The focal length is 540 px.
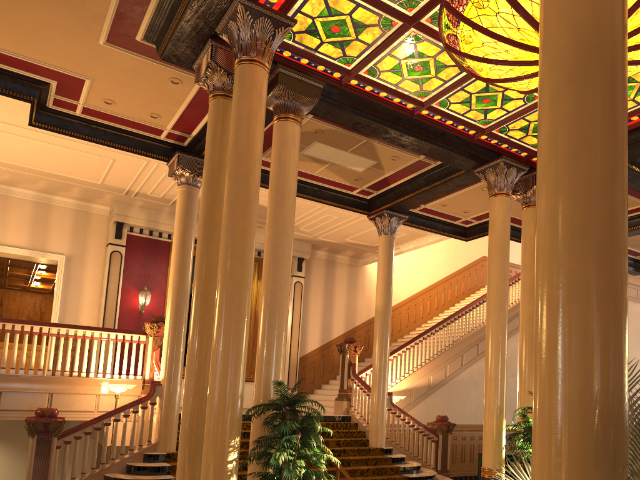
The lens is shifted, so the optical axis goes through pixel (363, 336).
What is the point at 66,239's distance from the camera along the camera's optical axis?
1276 cm

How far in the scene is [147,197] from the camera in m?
12.5

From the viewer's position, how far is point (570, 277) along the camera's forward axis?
2.06 m

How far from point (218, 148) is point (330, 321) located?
1057cm

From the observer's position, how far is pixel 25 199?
486 inches

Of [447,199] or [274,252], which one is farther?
[447,199]

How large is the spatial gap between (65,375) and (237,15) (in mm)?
6533

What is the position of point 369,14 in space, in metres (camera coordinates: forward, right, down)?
(6.05, 0.03, -3.59)

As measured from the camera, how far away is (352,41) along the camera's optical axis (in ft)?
21.4

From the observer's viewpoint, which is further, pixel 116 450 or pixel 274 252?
pixel 116 450

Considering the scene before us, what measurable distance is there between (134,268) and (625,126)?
13038 millimetres

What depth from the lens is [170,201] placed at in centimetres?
1271

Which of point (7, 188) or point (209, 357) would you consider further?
point (7, 188)

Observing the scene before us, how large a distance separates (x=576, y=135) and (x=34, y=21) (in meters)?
7.05

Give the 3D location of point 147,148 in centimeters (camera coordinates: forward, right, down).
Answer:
(929, -373, -322)

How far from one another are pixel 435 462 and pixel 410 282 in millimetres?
7926

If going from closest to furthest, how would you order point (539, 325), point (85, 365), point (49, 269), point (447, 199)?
1. point (539, 325)
2. point (85, 365)
3. point (447, 199)
4. point (49, 269)

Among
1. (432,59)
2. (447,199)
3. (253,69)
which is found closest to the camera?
(253,69)

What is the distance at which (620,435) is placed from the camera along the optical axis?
6.54ft

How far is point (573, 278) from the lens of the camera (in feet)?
6.74

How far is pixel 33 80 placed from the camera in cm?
760

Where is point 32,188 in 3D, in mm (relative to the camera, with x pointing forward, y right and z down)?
(12212, -7478, -3335)

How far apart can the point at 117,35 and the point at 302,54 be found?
7.40ft
